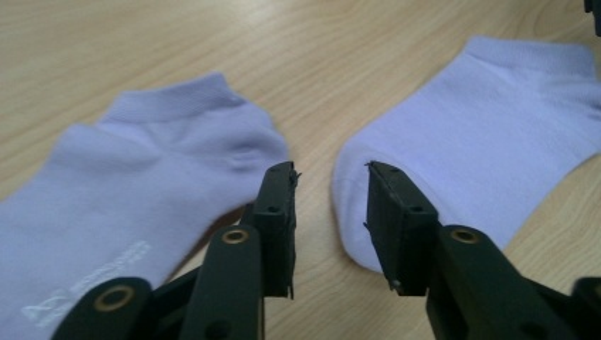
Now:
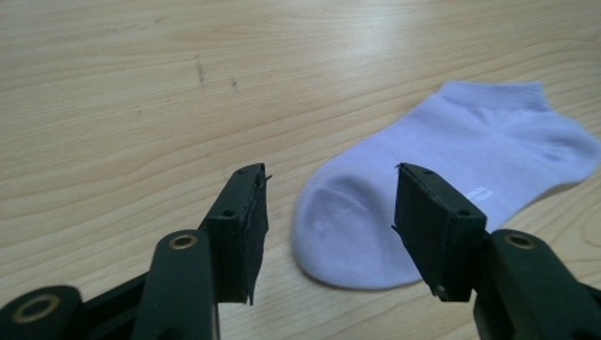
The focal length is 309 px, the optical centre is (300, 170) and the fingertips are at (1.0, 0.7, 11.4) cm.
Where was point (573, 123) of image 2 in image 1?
[260, 118]
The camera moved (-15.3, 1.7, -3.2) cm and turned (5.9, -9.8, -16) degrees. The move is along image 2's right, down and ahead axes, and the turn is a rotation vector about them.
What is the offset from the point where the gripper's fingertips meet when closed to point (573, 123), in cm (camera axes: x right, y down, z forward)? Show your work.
Same point in image 1: (260, 118)
Lens distortion: small
With the camera's turn undone = (260, 118) rotated by (-5.9, 9.8, 16) degrees = (324, 149)
Shift in x = 324 - 573 = -249 px
Pixels from centre = 324 - 300 = 24 px
Depth = (focal length * move right - pixels from centre * move ahead) / shift = (309 * (-15.3) - 24 * (-3.2)) / (-249) = (-4727.7 - (-76.8)) / (-249) = -4650.9 / (-249) = 18.7 cm
Right of the camera ≈ 16.7 cm
Down from the camera ≈ -2.8 cm
From the fingertips = (right, down, depth) - fingertips = (16.7, -2.8, 18.7) - (1.0, 0.7, 11.4) = (15.7, -3.5, 7.3) cm
Is that point where the fingertips would close? no
